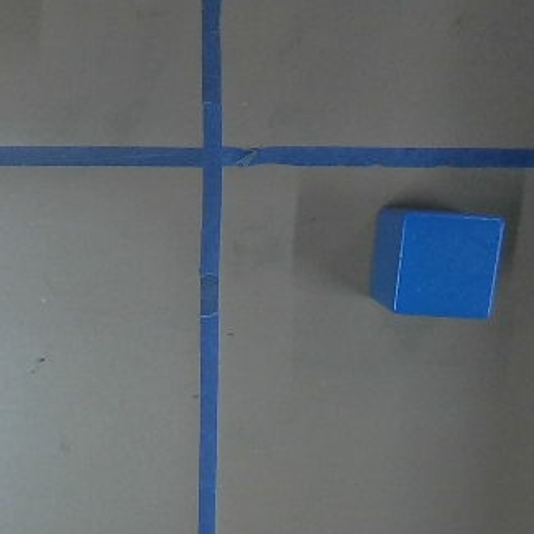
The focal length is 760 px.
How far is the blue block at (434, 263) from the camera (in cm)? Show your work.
Actual span ~ 6.3 cm
Edges: (374, 258), (496, 269)
Span in pixels = sqrt((496 - 374)**2 + (269 - 258)**2) = 122 px
Distance from the camera = focal length * actual span / span in pixels = 760 * 6.3 / 122 = 39.2 cm
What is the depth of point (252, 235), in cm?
41.4
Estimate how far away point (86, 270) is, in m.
0.42
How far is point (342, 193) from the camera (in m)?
0.41
